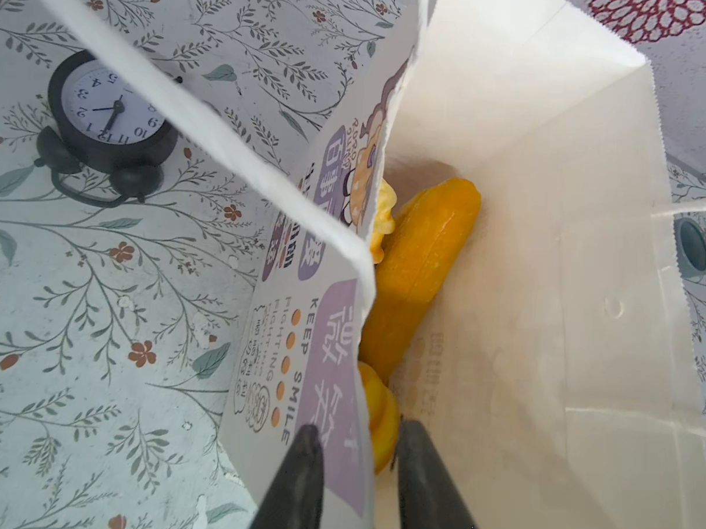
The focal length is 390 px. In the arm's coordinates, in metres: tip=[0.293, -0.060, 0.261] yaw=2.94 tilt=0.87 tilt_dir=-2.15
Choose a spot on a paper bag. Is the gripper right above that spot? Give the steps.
Paper bag: pixel (556, 327)
Spot straight below the gripper: (362, 446)
Offset right in the image: about 0.118 m
Offset up in the image: about 0.031 m
Image right, in the arm's axes = (cos(yaw), sin(yaw)) = (cos(2.94), sin(2.94)) = (-0.980, 0.200)
Image up, in the arm's axes = (-sin(yaw), cos(yaw)) = (-0.200, -0.980)
Move = offset right * image right + offset up * image up = 0.118 * (-0.980, 0.200) + 0.031 * (-0.200, -0.980) = (-0.122, -0.007) m
Target = tip + move = (0.293, -0.060) + (-0.122, -0.007) = (0.171, -0.067) m
Distance to move = sqrt((-0.122)^2 + (-0.007)^2) = 0.122 m
Lined up (within 0.02 m)? 0.122 >= 0.02, so no
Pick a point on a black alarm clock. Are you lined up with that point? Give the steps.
Black alarm clock: pixel (113, 133)
Spot straight below the gripper: (362, 446)
Offset right in the image: about -0.110 m
Offset up in the image: about 0.177 m
Image right, in the arm's axes = (cos(yaw), sin(yaw)) = (cos(2.94), sin(2.94)) = (-0.980, 0.200)
Image up, in the arm's axes = (-sin(yaw), cos(yaw)) = (-0.200, -0.980)
Move = offset right * image right + offset up * image up = -0.110 * (-0.980, 0.200) + 0.177 * (-0.200, -0.980) = (0.072, -0.195) m
Target = tip + move = (0.293, -0.060) + (0.072, -0.195) = (0.365, -0.255) m
Distance to move = sqrt(0.072^2 + (-0.195)^2) = 0.208 m
Lined up (within 0.02 m)? 0.208 >= 0.02, so no
